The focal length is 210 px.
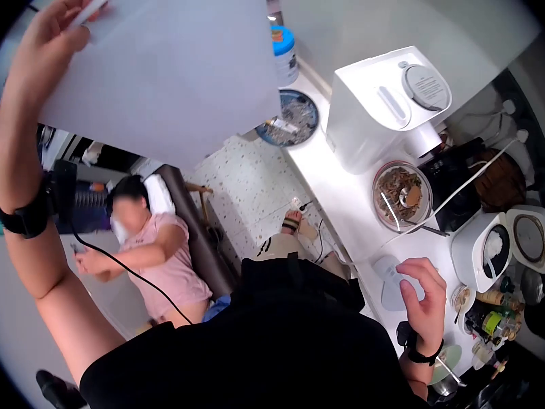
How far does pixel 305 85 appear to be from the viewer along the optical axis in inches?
25.51

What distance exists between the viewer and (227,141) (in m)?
1.626

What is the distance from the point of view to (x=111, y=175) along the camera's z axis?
163.3 cm

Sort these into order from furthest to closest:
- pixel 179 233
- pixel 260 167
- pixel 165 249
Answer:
pixel 260 167, pixel 179 233, pixel 165 249

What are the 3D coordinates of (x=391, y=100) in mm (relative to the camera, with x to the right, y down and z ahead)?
(188, -165, 264)

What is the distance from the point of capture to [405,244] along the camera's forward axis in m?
0.561

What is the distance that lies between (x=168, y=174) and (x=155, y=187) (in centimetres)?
9.9

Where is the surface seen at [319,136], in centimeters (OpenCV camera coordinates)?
(14.7, -21.4, 62.0)

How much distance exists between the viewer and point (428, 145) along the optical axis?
0.942 ft

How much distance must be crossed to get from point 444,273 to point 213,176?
1591mm

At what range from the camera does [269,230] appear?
1.456 meters

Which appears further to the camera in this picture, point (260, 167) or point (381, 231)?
point (260, 167)

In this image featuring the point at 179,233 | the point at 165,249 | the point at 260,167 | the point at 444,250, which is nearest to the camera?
the point at 444,250

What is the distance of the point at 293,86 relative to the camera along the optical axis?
636mm

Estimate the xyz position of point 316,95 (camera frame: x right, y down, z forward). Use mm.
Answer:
(149, -371, 631)

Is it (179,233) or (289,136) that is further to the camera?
(179,233)

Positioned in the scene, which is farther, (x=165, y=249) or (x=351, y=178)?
(x=165, y=249)

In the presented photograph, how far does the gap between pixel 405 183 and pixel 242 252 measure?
1.219m

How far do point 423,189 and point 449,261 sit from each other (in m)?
0.288

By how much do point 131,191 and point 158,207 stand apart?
184 mm

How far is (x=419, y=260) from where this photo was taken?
22.5 centimetres

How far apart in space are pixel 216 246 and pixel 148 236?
1.106 ft

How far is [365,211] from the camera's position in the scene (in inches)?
23.11
